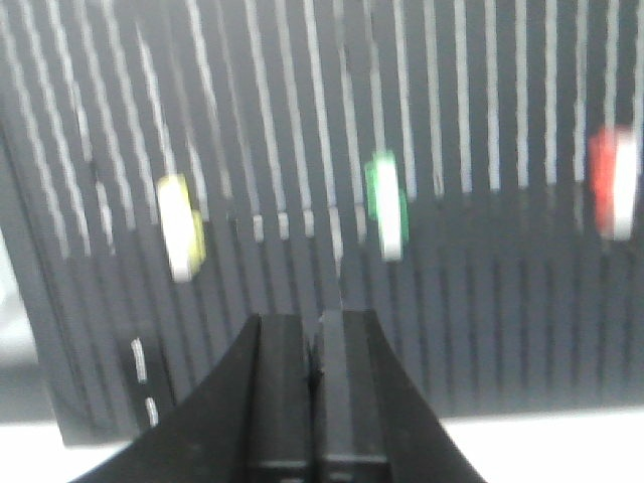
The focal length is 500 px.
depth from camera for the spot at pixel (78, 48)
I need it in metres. 0.287 metres
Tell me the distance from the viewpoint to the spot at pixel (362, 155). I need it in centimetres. 29.5 centimetres
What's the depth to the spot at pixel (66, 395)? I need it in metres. 0.352 metres
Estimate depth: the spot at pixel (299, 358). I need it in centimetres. 9.7 centimetres
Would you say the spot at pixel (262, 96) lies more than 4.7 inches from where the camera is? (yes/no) yes
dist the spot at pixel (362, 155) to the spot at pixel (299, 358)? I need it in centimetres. 21.2 centimetres
